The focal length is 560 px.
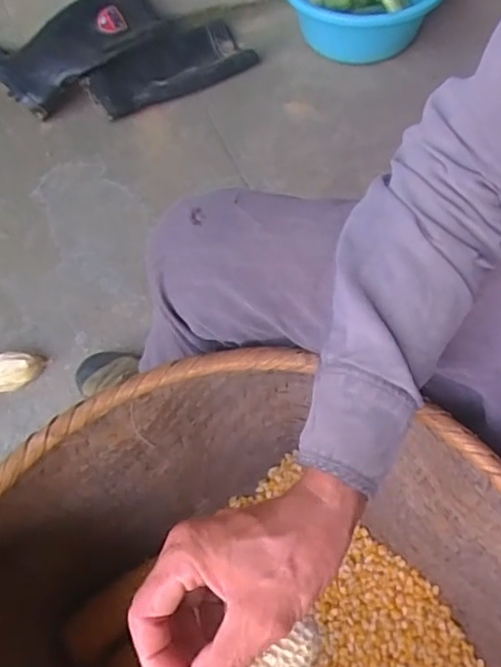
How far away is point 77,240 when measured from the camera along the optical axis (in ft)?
3.41

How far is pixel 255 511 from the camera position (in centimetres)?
31.0

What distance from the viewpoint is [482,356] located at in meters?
0.41

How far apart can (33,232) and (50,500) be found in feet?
2.22

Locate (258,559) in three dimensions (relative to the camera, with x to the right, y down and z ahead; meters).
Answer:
(0.005, 0.118, 0.289)

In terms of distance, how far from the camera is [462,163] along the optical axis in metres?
0.34

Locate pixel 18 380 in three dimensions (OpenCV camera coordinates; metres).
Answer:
(-0.367, 0.075, 0.898)

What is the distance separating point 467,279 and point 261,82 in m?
1.00

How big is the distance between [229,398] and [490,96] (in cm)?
39.3

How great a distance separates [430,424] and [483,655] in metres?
0.40

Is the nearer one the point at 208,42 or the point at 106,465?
the point at 106,465

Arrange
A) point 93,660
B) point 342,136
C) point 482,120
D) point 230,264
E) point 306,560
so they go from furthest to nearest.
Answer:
point 342,136 > point 93,660 > point 230,264 > point 482,120 > point 306,560

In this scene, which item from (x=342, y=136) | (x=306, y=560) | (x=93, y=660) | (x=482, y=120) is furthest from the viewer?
(x=342, y=136)

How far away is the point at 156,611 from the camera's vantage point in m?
0.30

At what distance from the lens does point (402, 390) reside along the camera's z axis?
33.0 centimetres

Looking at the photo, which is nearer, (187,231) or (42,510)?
(187,231)

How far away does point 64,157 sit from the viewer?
1.15 m

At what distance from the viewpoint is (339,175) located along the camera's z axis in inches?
43.58

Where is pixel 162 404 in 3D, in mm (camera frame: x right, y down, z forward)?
(-81, 66, 520)

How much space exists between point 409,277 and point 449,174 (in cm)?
6.8

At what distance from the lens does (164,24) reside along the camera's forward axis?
1244mm

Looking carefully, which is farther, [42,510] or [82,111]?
[82,111]

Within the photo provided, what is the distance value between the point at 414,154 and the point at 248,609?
285 mm
